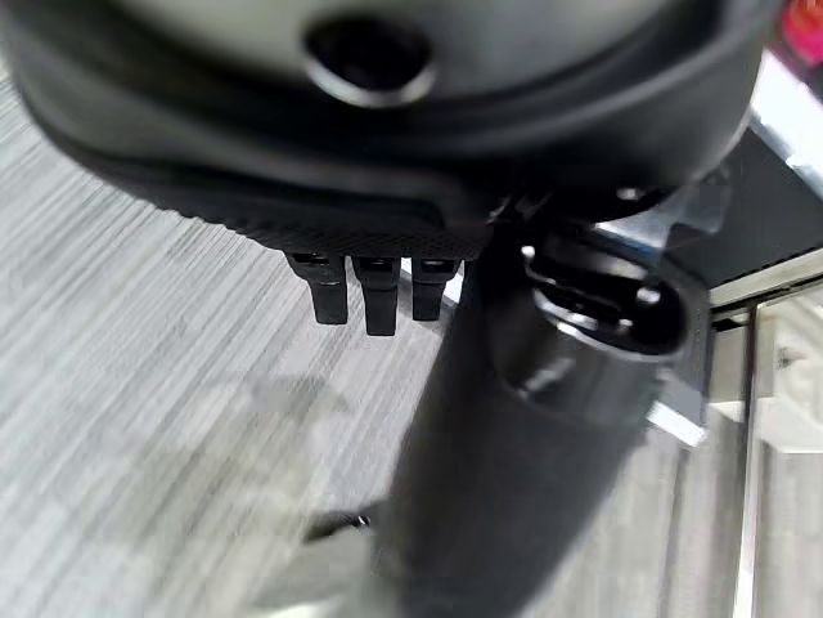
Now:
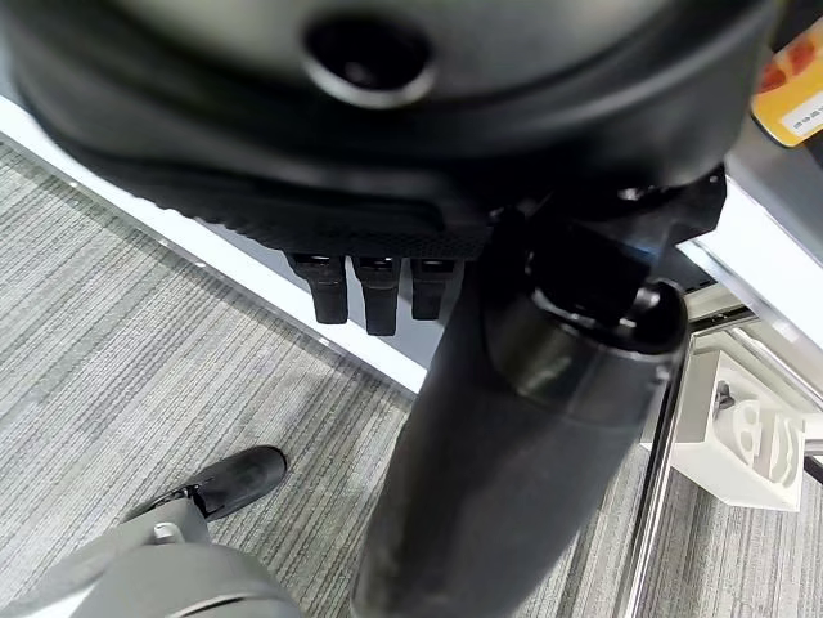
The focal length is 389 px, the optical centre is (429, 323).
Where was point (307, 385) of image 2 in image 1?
hidden
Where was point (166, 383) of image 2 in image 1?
[344, 371]
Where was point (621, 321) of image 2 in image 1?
on the gripper
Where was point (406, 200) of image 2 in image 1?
on the gripper
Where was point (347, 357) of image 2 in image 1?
hidden
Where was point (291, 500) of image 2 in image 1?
hidden
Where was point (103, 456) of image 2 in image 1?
[301, 435]
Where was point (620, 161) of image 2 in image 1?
on the gripper
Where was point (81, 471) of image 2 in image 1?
[285, 448]
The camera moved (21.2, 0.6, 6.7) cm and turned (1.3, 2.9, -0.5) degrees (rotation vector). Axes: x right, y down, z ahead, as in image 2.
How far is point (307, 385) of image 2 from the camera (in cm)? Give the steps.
Match in image 1: hidden, so can't triangulate
Depth ≈ 64.6 cm
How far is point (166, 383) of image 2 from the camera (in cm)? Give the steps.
Match in image 1: (344, 371)
Lens distortion: small
Corrected for the turn = (344, 371) rotated by (-1.3, -2.9, 0.5) degrees = (322, 380)
Shift in x = 322 − 166 = 156 px
Pixels from centre = 322 − 429 = -107 px
Depth = (focal length × move right − pixels from centre × move ahead) ÷ shift = (389 × 21.2 − (-107) × 6.7) ÷ 156 = (8246.8 − (-716.9)) ÷ 156 = 8963.7 ÷ 156 = 57.5 cm
